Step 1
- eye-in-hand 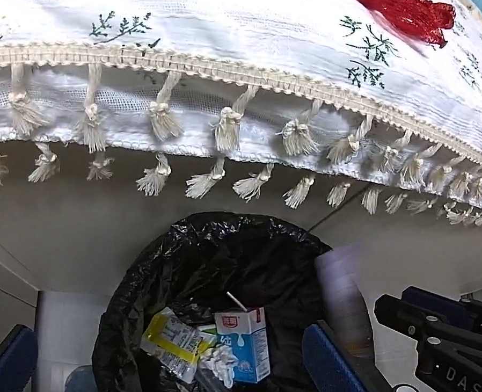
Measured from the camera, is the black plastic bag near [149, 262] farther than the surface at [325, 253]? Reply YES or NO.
NO.

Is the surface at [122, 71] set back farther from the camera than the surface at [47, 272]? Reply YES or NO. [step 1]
NO.

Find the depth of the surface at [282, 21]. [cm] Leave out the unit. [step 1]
12.4

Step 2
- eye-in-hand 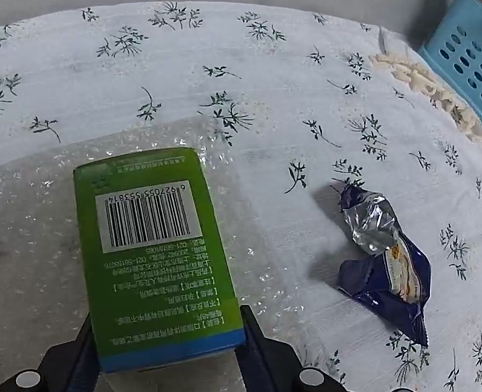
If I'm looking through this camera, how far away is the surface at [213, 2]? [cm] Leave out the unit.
28.1

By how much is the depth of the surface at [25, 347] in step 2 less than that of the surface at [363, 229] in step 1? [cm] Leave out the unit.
27.1

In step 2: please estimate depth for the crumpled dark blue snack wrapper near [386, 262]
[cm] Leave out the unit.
15.6

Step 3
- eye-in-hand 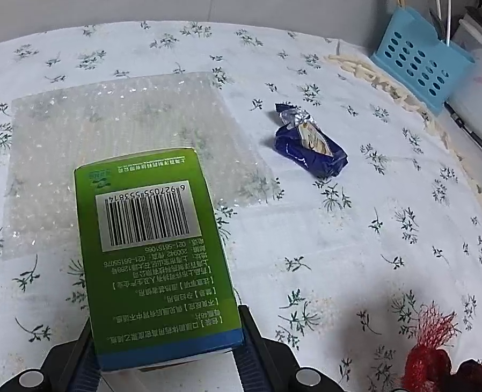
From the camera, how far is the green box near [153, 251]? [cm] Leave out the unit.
10.1

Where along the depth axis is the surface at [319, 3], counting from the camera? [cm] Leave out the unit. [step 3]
48.5

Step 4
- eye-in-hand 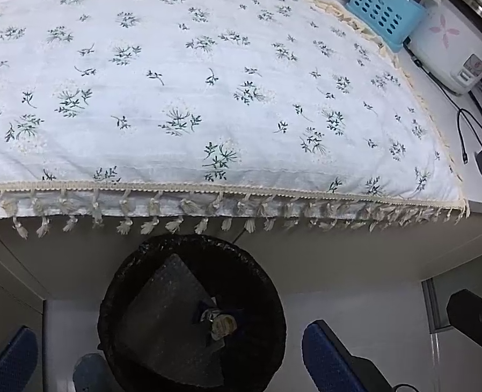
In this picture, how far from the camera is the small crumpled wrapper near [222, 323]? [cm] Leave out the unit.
55.7

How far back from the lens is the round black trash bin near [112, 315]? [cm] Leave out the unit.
41.4

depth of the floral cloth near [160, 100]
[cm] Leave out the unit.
34.3

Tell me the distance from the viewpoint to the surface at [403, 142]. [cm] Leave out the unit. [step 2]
26.4

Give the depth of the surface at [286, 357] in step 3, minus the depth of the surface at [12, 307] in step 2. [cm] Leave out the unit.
-3.4

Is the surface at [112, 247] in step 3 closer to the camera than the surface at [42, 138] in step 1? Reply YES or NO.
YES.

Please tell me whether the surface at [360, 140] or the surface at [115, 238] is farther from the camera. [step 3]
surface at [360, 140]

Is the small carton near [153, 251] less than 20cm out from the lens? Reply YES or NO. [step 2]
YES.

